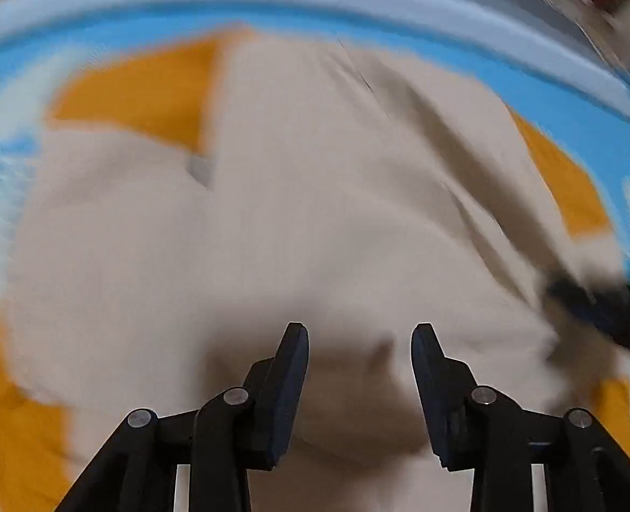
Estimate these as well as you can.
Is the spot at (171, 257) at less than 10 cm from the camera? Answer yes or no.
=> No.
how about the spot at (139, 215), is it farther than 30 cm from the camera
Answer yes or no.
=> No.
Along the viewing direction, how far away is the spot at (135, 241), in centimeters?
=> Its depth is about 19.7 cm.
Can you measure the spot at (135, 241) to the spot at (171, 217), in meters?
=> Close to 0.030 m.
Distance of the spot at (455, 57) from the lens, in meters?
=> It's about 0.398 m away.
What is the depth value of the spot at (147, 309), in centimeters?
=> Roughly 18.5 cm.
